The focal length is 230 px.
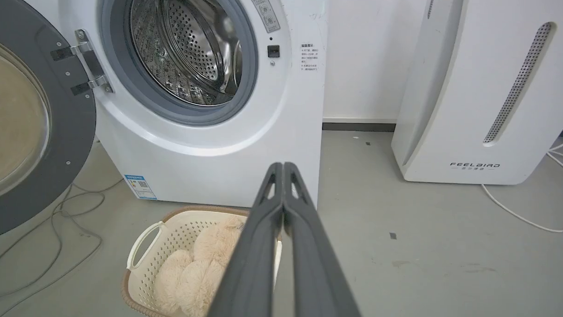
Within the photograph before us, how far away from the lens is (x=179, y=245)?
1.868 feet

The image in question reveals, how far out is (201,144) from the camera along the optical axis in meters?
0.59

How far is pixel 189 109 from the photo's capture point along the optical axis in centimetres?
58.3

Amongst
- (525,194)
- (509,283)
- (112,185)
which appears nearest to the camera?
(509,283)

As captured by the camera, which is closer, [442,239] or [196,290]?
[196,290]

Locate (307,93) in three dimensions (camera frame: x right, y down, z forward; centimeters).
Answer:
(5.2, -12.9, 45.0)

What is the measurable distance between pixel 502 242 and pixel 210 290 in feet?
2.46

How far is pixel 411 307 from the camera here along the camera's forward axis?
50.0 cm

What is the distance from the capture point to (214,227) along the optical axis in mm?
544

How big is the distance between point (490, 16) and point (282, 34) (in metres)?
0.44

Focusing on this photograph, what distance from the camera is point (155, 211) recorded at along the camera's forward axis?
2.490ft

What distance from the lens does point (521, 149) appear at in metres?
0.62

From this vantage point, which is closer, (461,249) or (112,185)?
(461,249)

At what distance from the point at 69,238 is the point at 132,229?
208mm

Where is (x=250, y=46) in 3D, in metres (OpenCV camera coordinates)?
(-0.058, -0.214, 0.427)

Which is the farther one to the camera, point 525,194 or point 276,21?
point 525,194

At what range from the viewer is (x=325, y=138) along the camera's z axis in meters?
1.04

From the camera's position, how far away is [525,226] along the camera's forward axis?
62.2 centimetres

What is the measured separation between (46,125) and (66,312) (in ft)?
1.51

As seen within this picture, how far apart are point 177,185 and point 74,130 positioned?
0.29m

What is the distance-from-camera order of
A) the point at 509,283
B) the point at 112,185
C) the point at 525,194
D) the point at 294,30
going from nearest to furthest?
the point at 294,30
the point at 509,283
the point at 525,194
the point at 112,185

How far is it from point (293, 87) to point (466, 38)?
398mm

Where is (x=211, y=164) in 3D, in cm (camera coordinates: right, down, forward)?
(-18.9, 1.5, 61.1)
